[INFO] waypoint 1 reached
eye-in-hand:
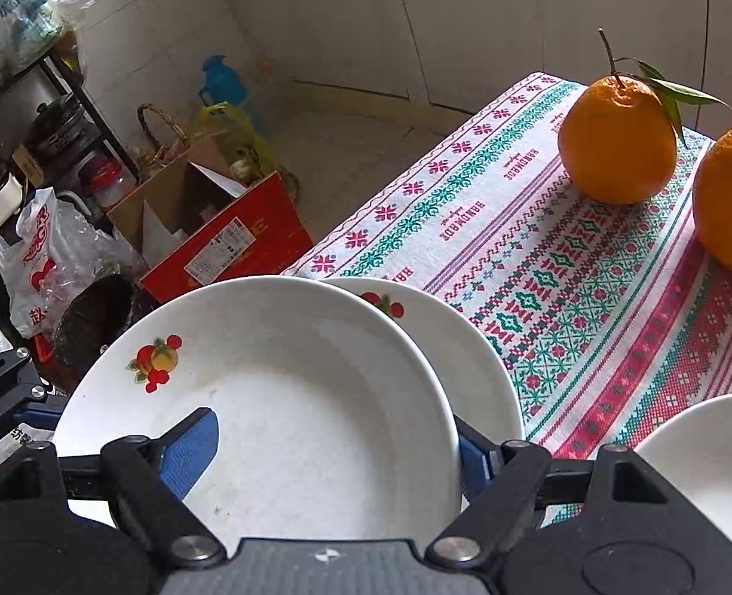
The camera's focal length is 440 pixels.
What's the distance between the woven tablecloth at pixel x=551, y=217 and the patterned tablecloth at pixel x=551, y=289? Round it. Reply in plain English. Approximately 0.06 m.
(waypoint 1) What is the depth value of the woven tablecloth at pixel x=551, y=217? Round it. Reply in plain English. Estimated at 0.26 m.
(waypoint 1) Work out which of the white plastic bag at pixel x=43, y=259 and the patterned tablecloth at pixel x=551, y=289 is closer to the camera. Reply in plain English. The nearer one is the patterned tablecloth.
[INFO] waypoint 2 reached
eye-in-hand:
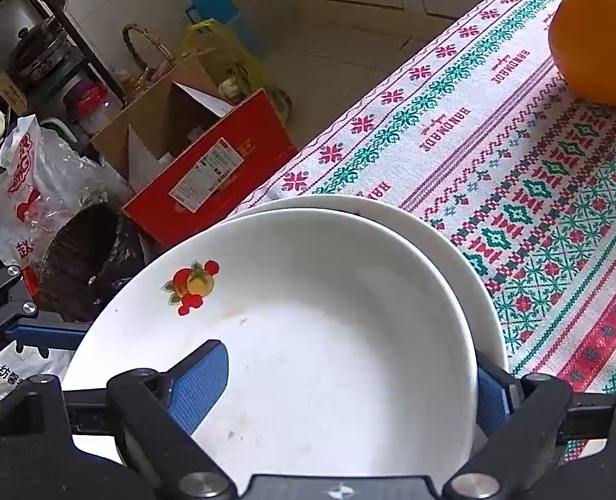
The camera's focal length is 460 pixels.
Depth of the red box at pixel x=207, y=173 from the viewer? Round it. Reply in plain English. 0.76 m.
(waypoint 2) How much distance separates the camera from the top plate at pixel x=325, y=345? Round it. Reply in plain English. 0.16 m from the camera.
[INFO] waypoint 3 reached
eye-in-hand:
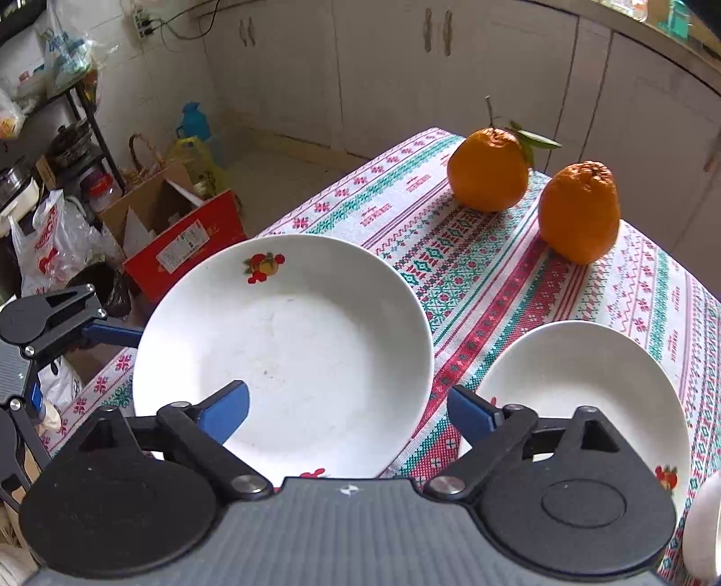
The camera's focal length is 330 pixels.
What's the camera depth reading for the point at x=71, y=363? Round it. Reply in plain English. Close to 0.70 m.
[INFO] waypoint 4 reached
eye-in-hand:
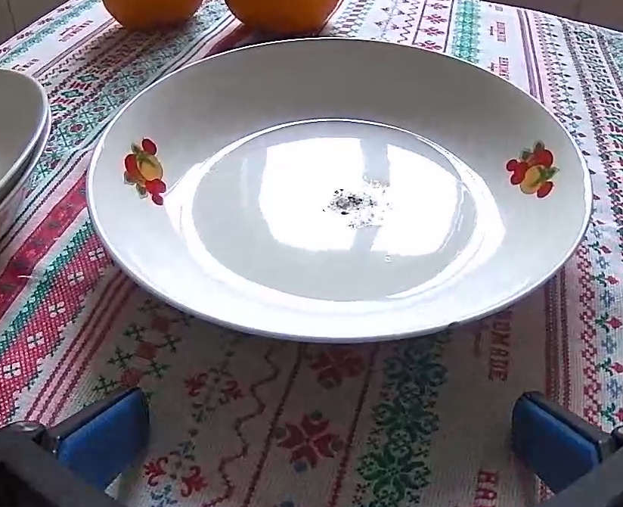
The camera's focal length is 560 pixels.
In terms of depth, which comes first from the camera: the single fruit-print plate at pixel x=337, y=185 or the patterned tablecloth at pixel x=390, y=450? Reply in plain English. It looks like the patterned tablecloth is nearer.
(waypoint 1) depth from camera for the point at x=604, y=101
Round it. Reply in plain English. The camera is 0.21 m from the point at x=604, y=101.
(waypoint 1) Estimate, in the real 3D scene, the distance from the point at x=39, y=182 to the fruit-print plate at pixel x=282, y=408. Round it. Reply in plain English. My estimate is 1.33 m.
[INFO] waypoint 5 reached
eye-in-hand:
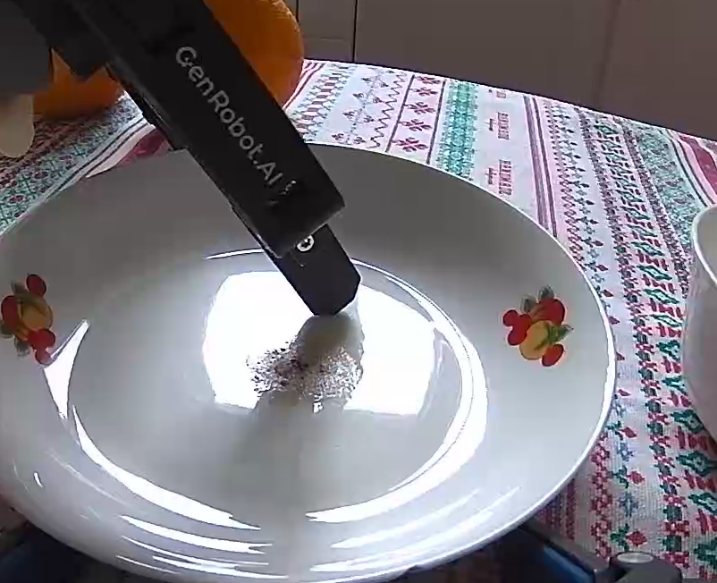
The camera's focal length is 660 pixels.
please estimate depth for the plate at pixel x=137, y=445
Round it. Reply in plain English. It's roughly 0.15 m from the lens.
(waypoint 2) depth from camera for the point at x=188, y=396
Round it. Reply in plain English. Approximately 0.11 m.
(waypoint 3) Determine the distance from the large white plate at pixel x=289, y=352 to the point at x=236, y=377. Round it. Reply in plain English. approx 0.04 m
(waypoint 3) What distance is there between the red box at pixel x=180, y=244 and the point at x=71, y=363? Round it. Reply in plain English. 0.50 m or so.
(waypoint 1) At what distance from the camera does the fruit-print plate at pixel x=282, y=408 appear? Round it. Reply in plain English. The depth is 0.16 m.
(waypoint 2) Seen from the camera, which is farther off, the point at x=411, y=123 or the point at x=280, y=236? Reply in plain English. The point at x=411, y=123 is further.
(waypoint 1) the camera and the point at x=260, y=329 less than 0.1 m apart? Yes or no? no
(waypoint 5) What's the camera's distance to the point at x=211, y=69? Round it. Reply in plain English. Roughly 0.12 m from the viewpoint.
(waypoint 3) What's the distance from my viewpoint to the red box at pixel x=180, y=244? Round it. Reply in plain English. 0.69 m, roughly.
